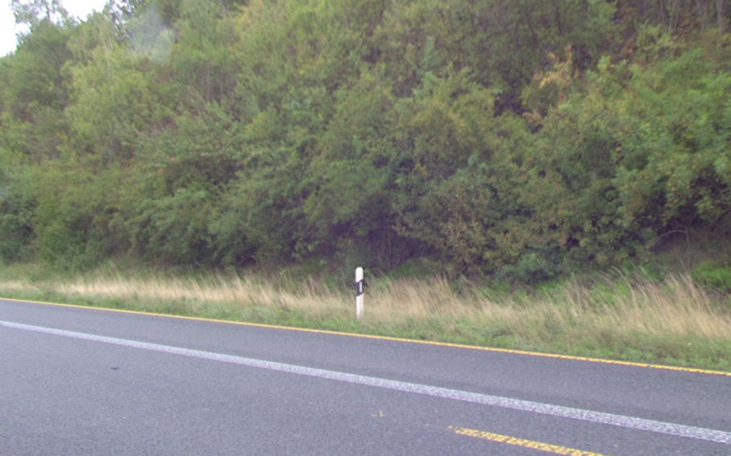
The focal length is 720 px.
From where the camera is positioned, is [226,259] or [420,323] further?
[226,259]

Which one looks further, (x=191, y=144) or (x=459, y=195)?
(x=191, y=144)

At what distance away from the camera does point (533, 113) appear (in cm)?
1765

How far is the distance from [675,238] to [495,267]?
3.41m

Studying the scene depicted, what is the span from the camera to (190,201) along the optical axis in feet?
67.5

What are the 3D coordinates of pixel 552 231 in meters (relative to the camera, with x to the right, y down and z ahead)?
(3.62, 0.07, 13.77)

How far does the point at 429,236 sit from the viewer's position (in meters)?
14.8

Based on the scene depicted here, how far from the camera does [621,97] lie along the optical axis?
49.6 ft

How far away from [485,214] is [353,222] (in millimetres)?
2873

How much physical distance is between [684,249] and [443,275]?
4.74 metres

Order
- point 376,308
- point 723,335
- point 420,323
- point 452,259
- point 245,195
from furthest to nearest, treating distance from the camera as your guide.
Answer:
point 245,195 → point 452,259 → point 376,308 → point 420,323 → point 723,335

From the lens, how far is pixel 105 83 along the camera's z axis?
29.2 meters

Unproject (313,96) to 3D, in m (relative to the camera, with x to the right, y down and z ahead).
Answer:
(-1.42, -3.58, 20.16)

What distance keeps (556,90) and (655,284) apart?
6.47 metres

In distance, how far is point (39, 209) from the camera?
92.5ft

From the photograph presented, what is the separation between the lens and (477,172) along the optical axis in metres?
14.8

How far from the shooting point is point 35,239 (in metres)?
30.7

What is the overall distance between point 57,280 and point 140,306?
875 cm

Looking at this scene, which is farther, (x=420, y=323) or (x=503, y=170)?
(x=503, y=170)

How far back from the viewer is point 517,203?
47.5ft

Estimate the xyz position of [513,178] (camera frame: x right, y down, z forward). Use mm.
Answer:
(2992, -965, 14441)

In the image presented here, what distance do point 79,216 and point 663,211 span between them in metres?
20.4

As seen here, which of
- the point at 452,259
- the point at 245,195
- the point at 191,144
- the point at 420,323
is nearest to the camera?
the point at 420,323
